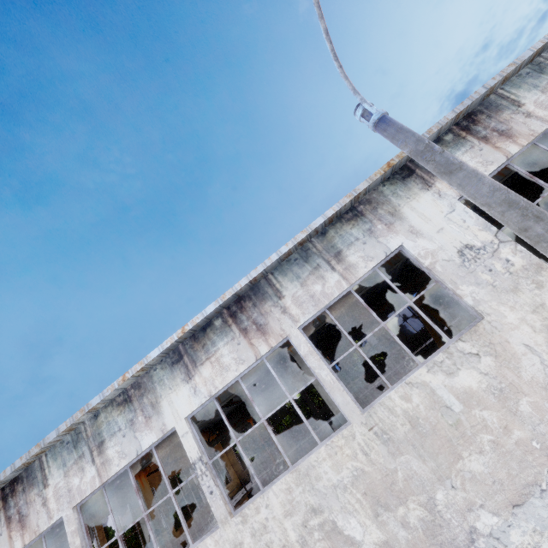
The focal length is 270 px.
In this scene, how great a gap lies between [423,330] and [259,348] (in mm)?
20342

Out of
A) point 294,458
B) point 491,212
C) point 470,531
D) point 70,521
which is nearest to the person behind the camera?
point 491,212

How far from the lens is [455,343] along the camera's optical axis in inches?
259

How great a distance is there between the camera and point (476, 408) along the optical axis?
6.09 meters

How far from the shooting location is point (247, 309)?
326 inches

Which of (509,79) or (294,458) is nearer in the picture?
(509,79)

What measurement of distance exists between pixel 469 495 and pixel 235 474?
22.9 metres

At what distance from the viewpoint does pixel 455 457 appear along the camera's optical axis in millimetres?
5914

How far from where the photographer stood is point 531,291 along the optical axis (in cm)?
651

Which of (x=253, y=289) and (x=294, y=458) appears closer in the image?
(x=253, y=289)

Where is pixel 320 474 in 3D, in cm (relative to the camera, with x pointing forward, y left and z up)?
(646, -110, -474)

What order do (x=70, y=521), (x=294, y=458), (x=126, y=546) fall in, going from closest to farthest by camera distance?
(x=70, y=521) → (x=126, y=546) → (x=294, y=458)

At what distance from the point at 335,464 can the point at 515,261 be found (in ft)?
21.7

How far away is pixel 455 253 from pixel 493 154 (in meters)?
3.27

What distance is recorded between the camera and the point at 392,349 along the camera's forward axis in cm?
2334

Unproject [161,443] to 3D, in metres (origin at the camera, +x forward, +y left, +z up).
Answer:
(10.59, 4.35, -6.54)

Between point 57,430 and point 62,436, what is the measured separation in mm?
387

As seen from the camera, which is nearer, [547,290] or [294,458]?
[547,290]

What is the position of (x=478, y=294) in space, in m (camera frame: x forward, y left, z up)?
(6.79, -5.06, -0.50)

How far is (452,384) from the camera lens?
634 cm

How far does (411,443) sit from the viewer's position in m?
6.20

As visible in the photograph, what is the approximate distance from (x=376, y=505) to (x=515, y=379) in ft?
13.6

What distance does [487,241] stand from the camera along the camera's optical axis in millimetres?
7113
